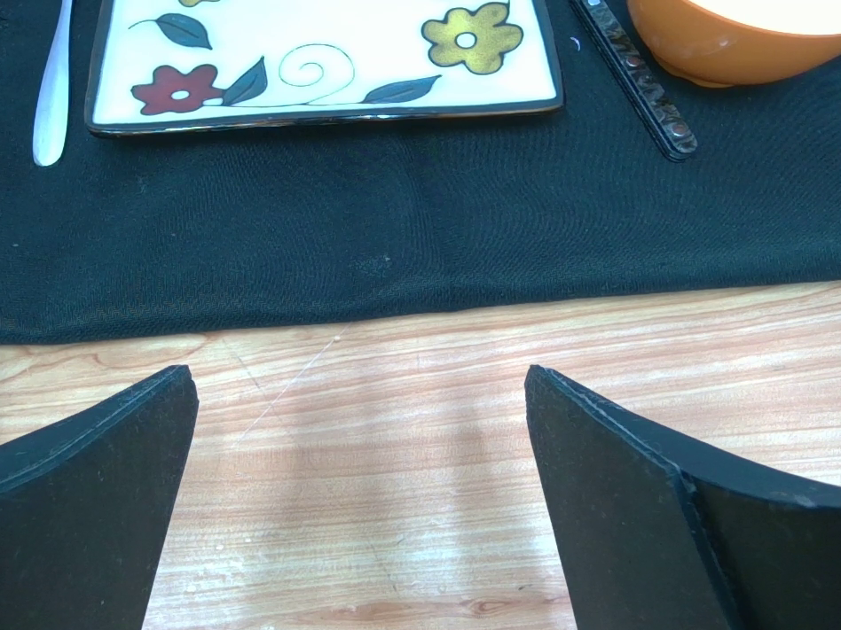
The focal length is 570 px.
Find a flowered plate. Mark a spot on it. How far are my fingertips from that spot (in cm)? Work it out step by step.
Where the fingertips would meet: pixel (359, 383), depth ~ 14.9 cm
Flowered plate: pixel (205, 63), depth ~ 27.3 cm
Ahead = object depth - fingertip depth = 27.3 - 14.9 = 12.4 cm
Right of the fingertips ~ -7.4 cm
Down from the fingertips ~ -13.9 cm
Straight-line distance = sqrt(ahead**2 + right**2 + down**2) = sqrt(12.4**2 + (-7.4)**2 + (-13.9)**2) = 20.0 cm
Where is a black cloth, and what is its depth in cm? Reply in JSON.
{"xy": [300, 224], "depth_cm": 23.6}
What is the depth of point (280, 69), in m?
0.270
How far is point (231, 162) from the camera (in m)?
0.250
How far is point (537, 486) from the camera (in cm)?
20.3
